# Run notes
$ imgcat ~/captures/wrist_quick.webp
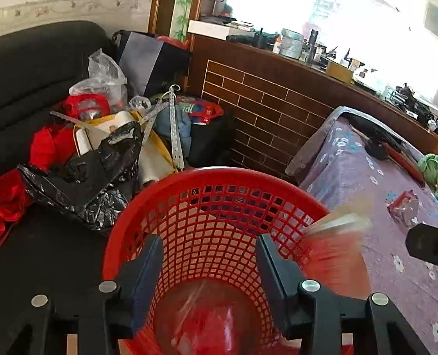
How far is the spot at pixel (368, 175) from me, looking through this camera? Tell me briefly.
38.1 centimeters or so.
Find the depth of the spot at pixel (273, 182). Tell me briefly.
23.6 centimeters, roughly.
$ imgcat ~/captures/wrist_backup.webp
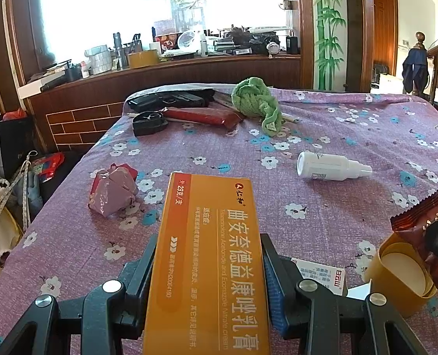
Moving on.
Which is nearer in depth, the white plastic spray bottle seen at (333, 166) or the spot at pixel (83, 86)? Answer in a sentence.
The white plastic spray bottle seen at (333, 166) is closer to the camera.
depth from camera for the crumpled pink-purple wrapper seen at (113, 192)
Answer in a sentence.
The camera is 23.5 centimeters from the crumpled pink-purple wrapper seen at (113, 192).
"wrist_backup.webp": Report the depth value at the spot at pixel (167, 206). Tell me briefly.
About 11.1 centimeters from the camera.
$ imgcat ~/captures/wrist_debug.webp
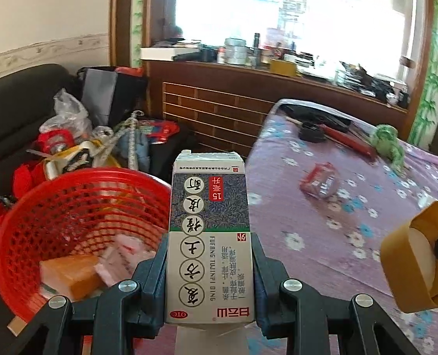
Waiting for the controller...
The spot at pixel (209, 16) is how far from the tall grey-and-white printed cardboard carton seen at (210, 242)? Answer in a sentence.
The distance is about 124.1 centimeters.
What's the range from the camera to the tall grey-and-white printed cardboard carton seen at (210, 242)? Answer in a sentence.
It's 9.6 centimeters away.
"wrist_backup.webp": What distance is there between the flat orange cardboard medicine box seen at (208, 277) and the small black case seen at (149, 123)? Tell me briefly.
38.2 centimeters or so.
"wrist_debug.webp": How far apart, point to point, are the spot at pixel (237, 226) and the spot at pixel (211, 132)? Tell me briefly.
Approximately 99.4 centimeters.
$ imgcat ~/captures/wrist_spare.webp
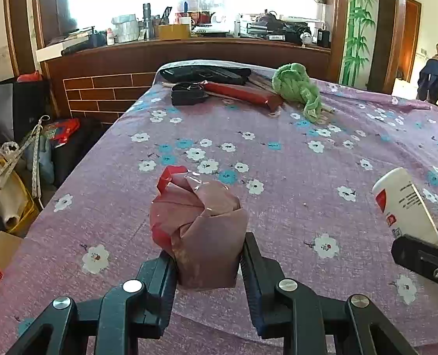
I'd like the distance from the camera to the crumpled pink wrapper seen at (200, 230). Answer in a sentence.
The depth is 9.0 centimeters.
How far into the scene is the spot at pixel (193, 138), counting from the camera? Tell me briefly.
31.6 centimeters from the camera.
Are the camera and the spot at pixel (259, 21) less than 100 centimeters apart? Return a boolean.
true
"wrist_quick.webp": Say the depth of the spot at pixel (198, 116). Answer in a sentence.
Its depth is about 89.5 centimeters.
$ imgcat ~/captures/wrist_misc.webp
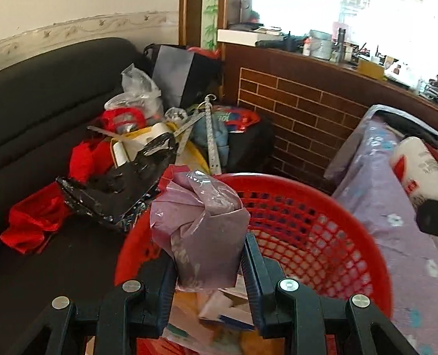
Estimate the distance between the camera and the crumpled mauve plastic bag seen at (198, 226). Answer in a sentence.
Its depth is about 8.9 centimeters.
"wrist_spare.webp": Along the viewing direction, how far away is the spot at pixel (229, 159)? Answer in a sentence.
It's roughly 27.5 centimeters from the lens.
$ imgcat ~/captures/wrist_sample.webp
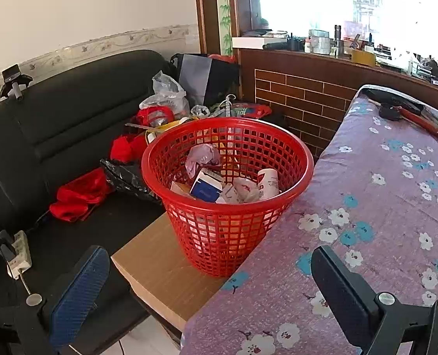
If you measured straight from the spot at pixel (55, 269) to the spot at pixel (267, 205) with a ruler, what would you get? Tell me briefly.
Looks like 67.3 centimeters.
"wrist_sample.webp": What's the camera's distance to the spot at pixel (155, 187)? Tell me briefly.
Roughly 23.8 centimeters.
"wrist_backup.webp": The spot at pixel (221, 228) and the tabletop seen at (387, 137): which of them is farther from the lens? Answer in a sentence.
The tabletop seen at (387, 137), it's more distant.
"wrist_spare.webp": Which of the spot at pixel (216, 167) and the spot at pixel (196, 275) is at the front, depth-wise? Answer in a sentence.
The spot at pixel (196, 275) is closer to the camera.
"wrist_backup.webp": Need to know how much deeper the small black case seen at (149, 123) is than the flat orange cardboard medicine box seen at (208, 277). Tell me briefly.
Roughly 33.5 centimeters.
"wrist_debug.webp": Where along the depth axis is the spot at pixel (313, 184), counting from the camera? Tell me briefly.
Close to 32.7 centimeters.
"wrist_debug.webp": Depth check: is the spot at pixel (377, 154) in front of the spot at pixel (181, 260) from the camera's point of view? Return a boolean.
false
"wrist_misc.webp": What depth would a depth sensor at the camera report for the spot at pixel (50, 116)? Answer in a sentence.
The camera is 68.7 centimeters from the spot at pixel (50, 116).
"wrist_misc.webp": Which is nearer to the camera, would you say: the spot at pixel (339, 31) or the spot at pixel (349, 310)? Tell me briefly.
The spot at pixel (349, 310).
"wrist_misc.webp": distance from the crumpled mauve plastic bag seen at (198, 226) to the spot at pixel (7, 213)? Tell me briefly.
Around 82.7 centimeters.
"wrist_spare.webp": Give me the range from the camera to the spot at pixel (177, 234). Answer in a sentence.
It's 9.2 centimeters away.
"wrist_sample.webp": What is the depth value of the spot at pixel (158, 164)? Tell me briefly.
31.2 centimeters.
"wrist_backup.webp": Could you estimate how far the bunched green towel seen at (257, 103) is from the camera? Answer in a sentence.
The bunched green towel seen at (257, 103) sits about 42.8 centimeters away.
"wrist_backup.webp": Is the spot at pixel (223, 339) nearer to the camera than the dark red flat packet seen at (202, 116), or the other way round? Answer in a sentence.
The spot at pixel (223, 339) is nearer.
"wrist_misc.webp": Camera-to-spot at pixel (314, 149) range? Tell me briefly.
About 95.4 centimeters.
